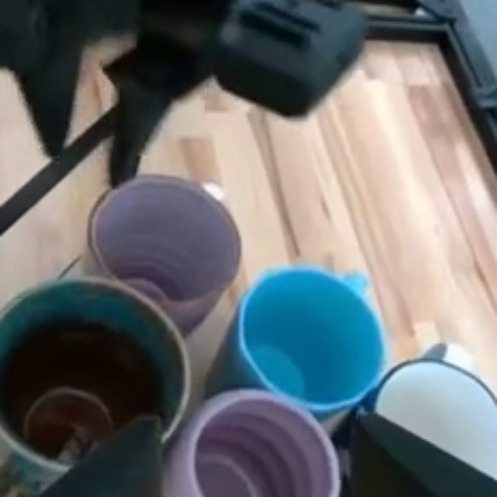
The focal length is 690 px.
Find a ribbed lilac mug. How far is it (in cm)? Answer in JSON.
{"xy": [165, 242], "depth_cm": 43.9}
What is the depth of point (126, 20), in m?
0.234
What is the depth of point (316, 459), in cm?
36.2
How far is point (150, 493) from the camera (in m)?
0.089
